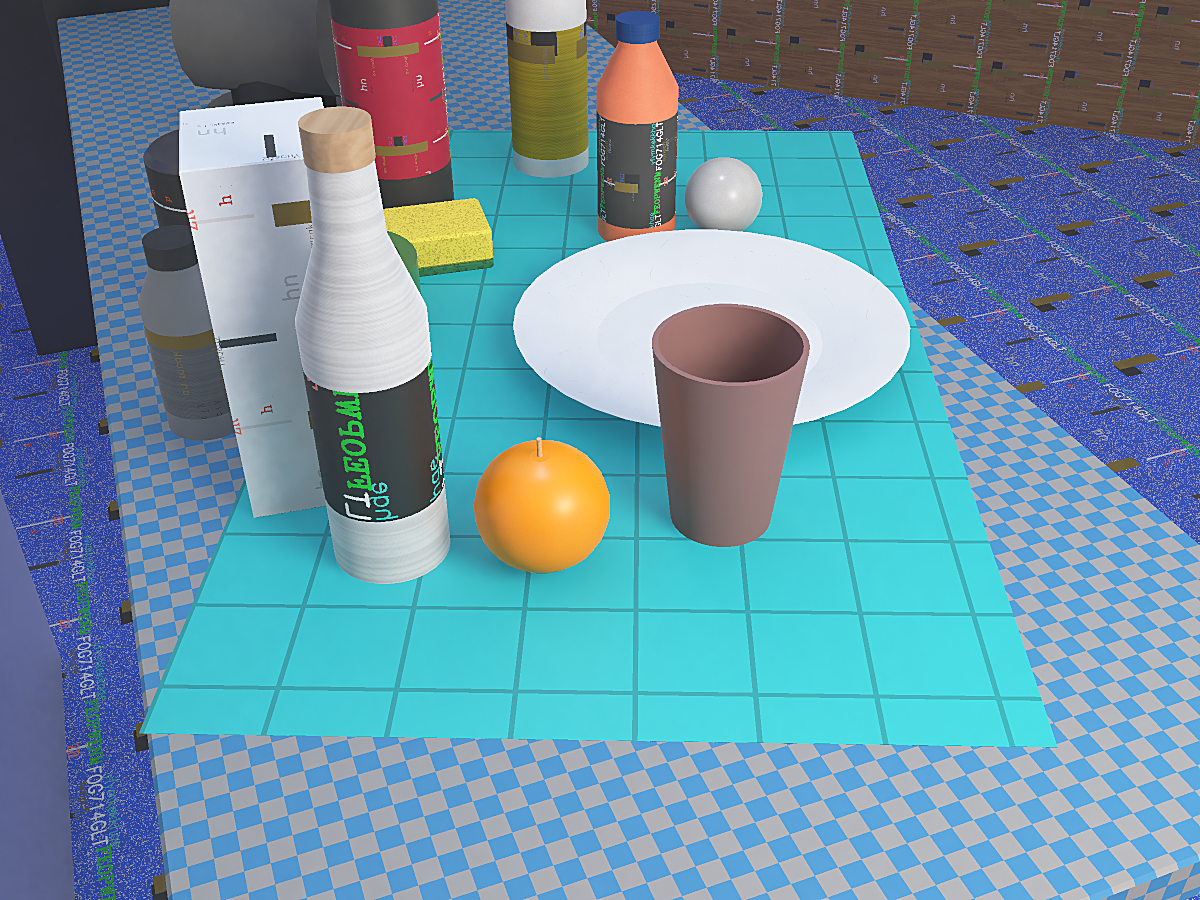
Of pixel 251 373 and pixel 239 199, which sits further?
pixel 251 373

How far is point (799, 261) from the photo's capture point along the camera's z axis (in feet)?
2.92

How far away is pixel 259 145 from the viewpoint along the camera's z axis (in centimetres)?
59.4

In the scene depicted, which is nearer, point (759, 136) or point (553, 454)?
point (553, 454)

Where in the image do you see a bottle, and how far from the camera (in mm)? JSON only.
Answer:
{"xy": [183, 337], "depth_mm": 707}

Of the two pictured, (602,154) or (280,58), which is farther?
(280,58)

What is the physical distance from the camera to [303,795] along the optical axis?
0.54m

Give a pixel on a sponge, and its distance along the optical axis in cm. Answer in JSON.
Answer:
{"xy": [445, 235], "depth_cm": 89.3}

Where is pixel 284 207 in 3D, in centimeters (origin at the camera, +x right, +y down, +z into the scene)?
(-14.6, -11.2, 59.4)

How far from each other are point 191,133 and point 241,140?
27 millimetres

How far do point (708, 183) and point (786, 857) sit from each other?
535 mm

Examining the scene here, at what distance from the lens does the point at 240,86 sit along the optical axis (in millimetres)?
1027

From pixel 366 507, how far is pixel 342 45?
0.42 metres

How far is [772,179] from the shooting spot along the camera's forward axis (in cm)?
103.2

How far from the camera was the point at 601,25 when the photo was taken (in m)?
3.79

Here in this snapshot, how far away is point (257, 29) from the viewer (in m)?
0.98

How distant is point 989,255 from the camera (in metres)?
2.84

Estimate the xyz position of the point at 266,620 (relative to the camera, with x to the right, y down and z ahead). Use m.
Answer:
(-0.162, 0.083, 0.625)

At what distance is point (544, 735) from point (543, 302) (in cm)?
35.7
